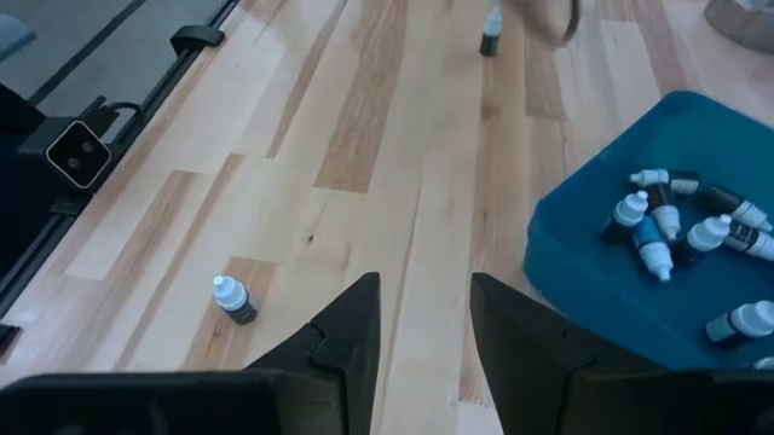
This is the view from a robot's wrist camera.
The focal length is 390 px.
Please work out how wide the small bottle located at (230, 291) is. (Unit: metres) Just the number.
0.018
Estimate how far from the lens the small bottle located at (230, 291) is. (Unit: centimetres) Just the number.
24.0
